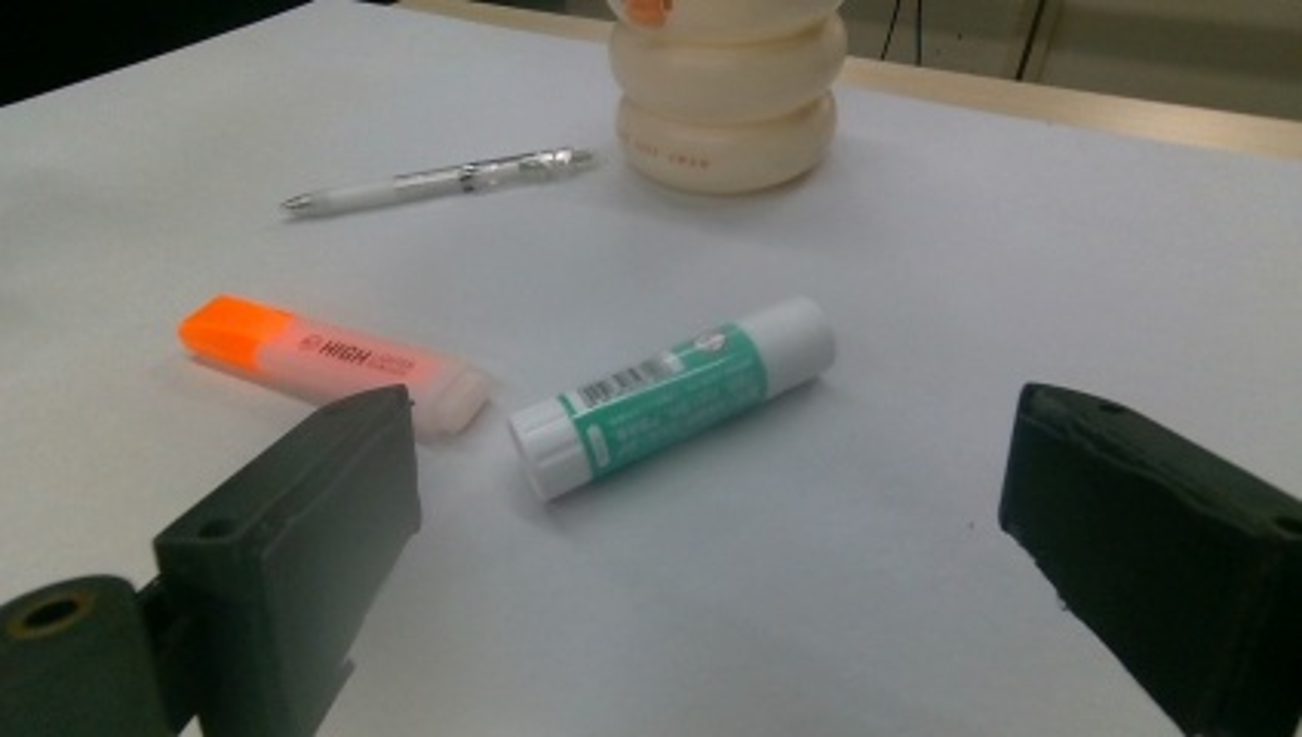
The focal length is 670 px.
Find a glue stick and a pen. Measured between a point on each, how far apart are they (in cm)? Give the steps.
Glue stick: pixel (591, 431), depth: about 17.3 cm
Pen: pixel (529, 167), depth: about 31.4 cm
Gap across the image: about 11.9 cm
Depth gap = 31.4 - 17.3 = 14.1 cm
Total distance = sqrt(gap across the image^2 + depth gap^2) = sqrt(11.9^2 + 14.1^2) = 18.5 cm
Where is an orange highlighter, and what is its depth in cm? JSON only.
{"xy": [317, 360], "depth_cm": 21.4}
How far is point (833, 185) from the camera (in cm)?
29.5
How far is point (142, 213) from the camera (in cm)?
32.0
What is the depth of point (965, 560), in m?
0.162
